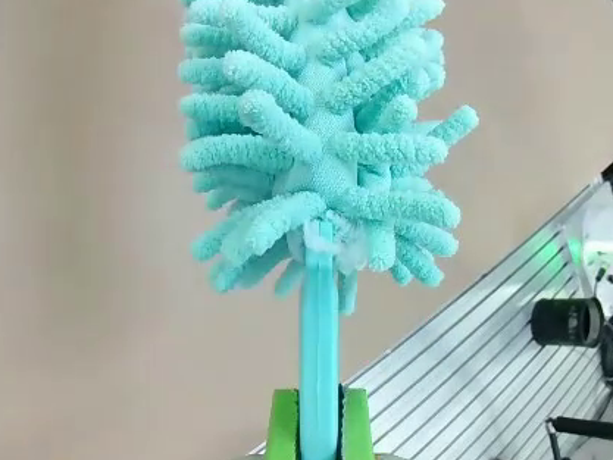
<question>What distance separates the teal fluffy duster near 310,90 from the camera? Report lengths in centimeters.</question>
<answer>11.8 centimeters</answer>
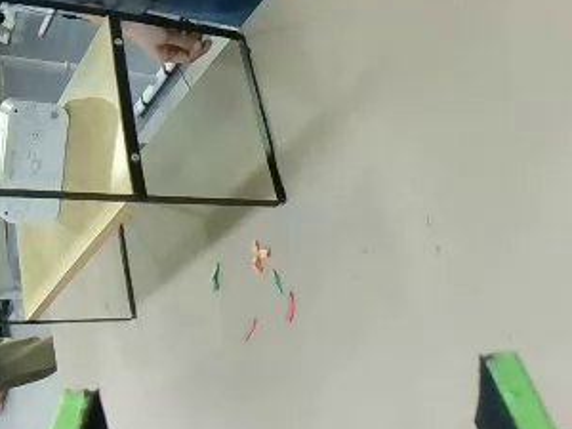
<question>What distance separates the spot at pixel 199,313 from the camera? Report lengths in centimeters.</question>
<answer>80.8 centimeters</answer>
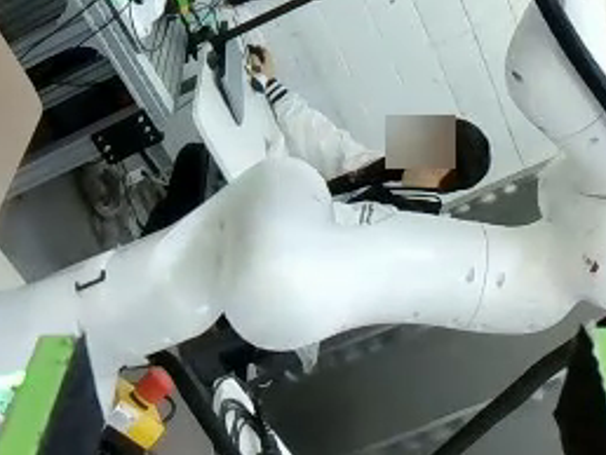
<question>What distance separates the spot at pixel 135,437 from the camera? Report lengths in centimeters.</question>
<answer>100.5 centimeters</answer>
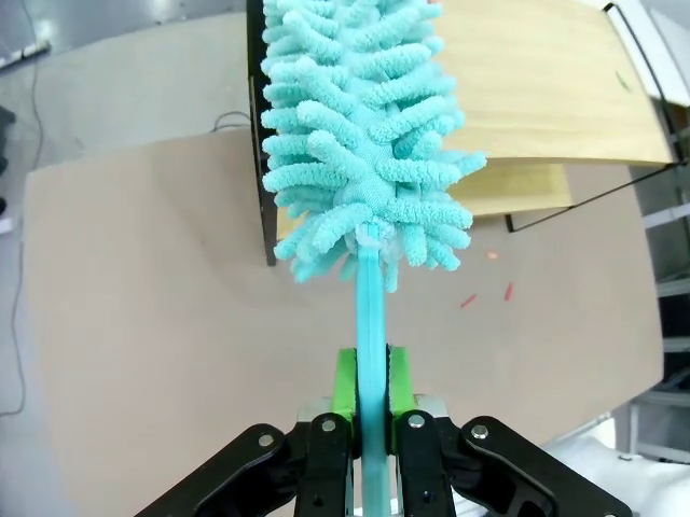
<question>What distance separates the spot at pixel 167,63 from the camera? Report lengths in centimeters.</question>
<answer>140.4 centimeters</answer>
